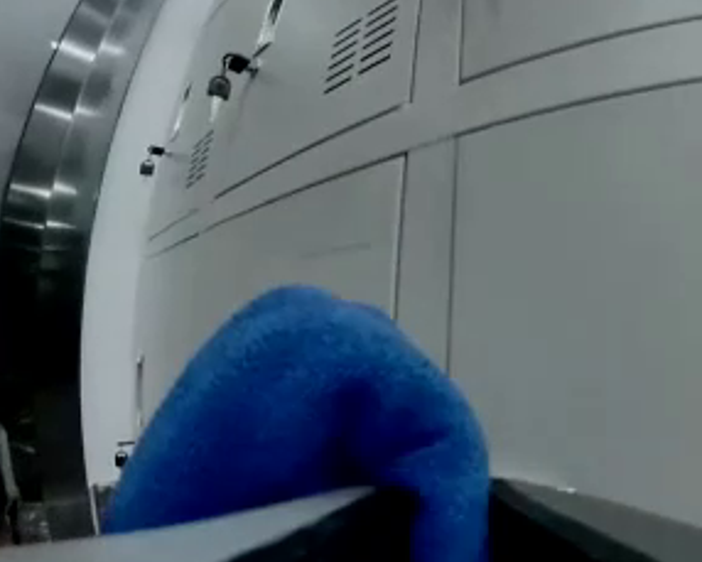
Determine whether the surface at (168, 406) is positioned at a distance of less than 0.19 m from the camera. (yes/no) Yes
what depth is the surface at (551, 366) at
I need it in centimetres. 11.6 cm
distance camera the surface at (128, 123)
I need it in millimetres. 631 mm
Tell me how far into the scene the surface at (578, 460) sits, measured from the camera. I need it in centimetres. 10.3 cm
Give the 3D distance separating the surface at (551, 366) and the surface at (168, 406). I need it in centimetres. 12.3 cm
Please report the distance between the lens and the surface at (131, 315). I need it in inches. 24.0 in
